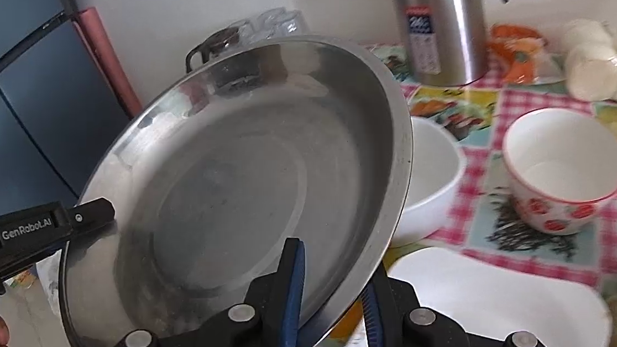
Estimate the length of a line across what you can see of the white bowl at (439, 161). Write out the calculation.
Actual span ≈ 9.6 cm
Opposite edges: (422, 237), (440, 126)
Apparent span = sqrt((440 - 422)^2 + (237 - 126)^2) = 112 px
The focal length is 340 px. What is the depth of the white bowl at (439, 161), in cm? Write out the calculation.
Distance = focal length * actual span / apparent span = 340 * 9.6 / 112 = 29.1 cm
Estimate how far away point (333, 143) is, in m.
0.178
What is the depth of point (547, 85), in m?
0.376
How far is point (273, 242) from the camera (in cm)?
15.8
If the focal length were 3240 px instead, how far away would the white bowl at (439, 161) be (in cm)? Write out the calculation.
Distance = focal length * actual span / apparent span = 3240 * 9.6 / 112 = 277.7 cm
